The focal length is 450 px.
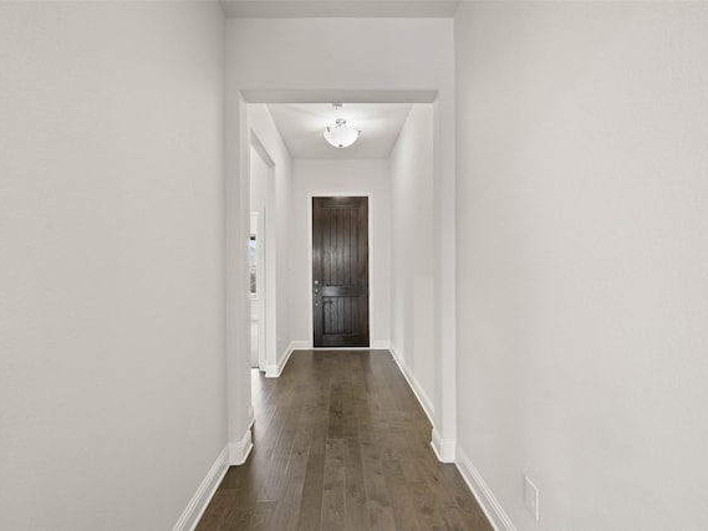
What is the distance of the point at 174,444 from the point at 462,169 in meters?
2.08

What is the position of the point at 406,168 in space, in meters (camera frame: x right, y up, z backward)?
(0.58, 1.07, -4.98)

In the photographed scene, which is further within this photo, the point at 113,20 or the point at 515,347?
the point at 515,347

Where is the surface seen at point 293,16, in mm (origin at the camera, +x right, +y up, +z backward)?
(-379, 1545, -2794)

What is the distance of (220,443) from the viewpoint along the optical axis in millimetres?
2665

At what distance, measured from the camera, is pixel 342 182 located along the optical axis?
6.57 meters

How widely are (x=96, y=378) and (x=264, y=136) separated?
335cm

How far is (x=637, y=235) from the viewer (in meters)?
1.12

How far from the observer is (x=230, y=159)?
2.81 m

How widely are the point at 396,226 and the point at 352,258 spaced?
1074 mm

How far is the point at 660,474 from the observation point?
1.05m

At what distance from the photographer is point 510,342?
1932 millimetres

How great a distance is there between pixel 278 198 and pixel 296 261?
1470 millimetres

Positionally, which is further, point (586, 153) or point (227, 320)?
point (227, 320)

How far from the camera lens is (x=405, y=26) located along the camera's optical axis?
2.83 meters

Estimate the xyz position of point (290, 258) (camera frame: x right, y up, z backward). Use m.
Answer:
(-0.90, 0.11, -6.37)

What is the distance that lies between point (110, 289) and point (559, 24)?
168 centimetres

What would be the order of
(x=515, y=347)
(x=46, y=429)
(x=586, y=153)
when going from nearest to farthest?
(x=46, y=429), (x=586, y=153), (x=515, y=347)

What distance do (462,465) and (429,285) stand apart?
150 centimetres

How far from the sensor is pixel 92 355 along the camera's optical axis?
1.29 metres

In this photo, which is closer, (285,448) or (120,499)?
(120,499)

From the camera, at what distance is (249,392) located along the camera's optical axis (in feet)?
10.3

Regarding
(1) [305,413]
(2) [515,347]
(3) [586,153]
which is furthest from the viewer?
(1) [305,413]
